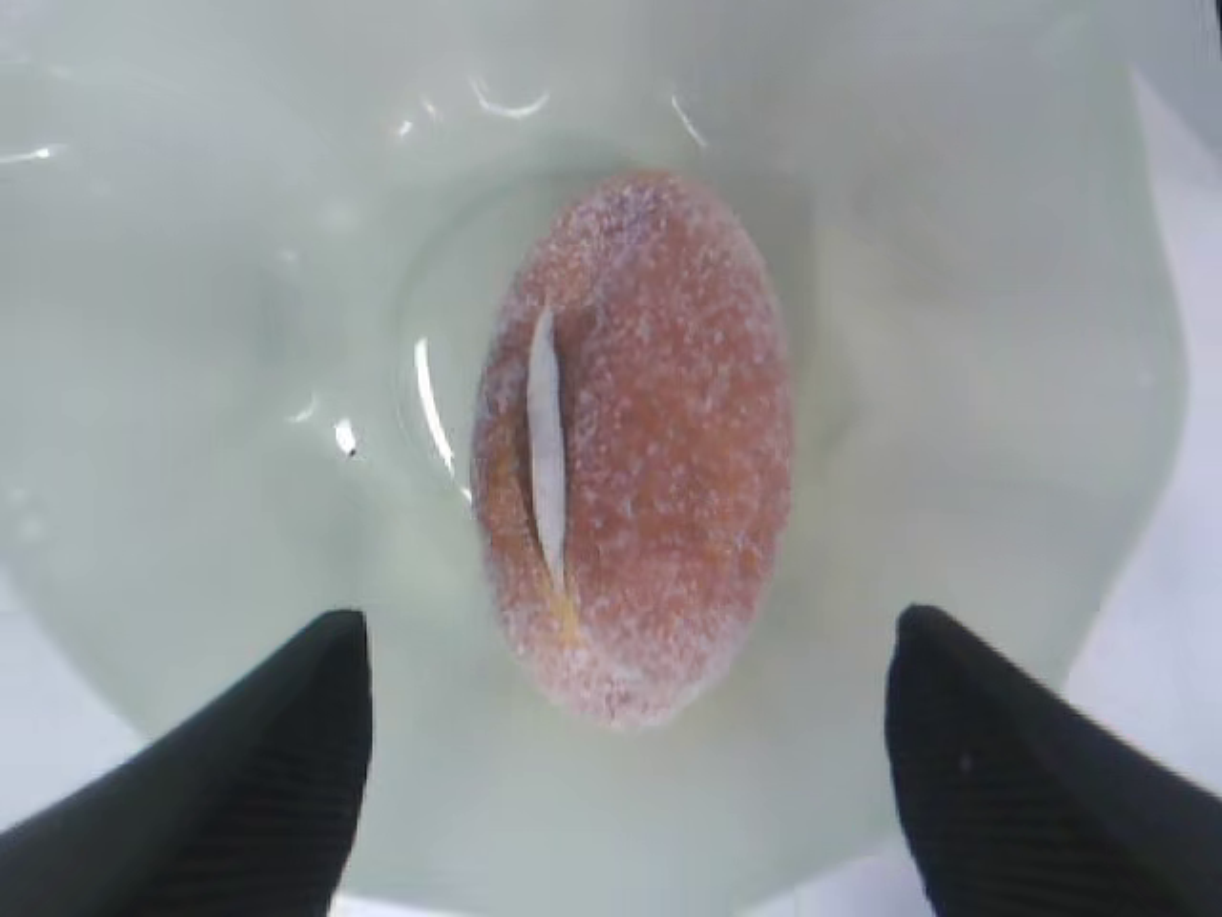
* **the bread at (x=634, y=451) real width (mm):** 57
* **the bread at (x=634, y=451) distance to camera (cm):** 16
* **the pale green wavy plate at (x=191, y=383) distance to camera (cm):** 19
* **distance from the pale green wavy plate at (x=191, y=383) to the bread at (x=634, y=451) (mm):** 96
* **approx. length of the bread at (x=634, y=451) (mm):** 111
